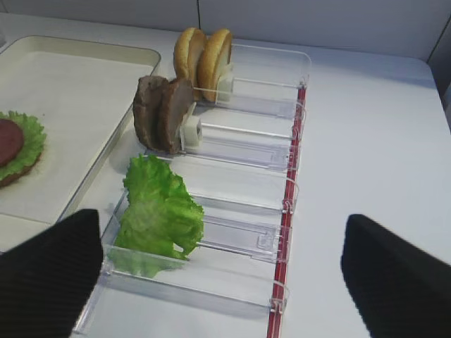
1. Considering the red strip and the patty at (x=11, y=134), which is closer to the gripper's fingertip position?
red strip
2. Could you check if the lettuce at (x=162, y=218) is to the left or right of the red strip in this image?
left
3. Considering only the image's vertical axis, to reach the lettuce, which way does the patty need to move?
down
